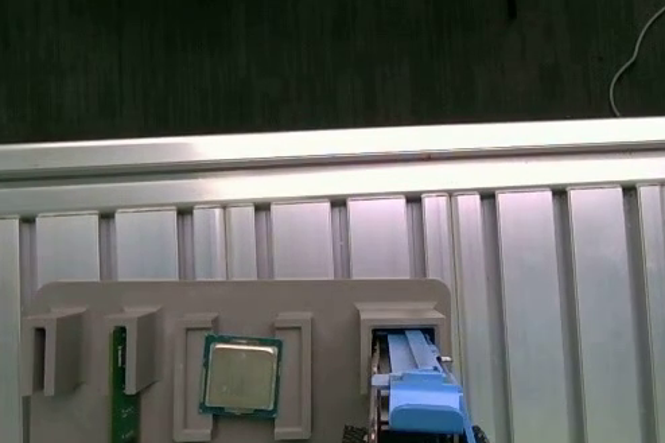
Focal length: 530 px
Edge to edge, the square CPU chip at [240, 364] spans 3 centimetres.
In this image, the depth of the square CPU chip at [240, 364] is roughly 25 centimetres.
